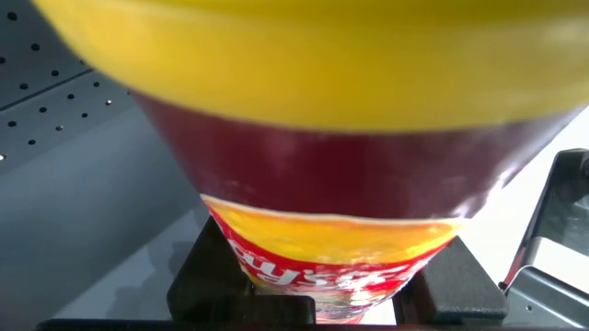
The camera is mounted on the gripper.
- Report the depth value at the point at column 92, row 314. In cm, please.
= 21.0
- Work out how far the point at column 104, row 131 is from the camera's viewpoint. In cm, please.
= 30.7
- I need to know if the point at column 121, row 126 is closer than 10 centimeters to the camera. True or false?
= False.
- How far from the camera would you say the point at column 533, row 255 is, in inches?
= 14.1
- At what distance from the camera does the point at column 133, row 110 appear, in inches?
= 13.0
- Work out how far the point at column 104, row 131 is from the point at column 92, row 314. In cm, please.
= 17.9
